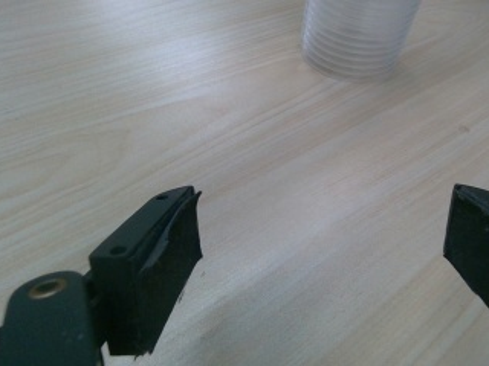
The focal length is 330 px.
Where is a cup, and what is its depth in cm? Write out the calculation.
Position in the image: (356, 29)
Endpoints: (303, 40), (404, 40)
Span in pixels = 404 - 303 = 101 px
Real span ~ 6.5 cm
Depth = focal length * real span / span in pixels = 330 * 6.5 / 101 = 21.2 cm
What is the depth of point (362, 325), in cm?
13.2
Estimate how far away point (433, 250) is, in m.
0.15
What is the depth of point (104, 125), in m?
0.18
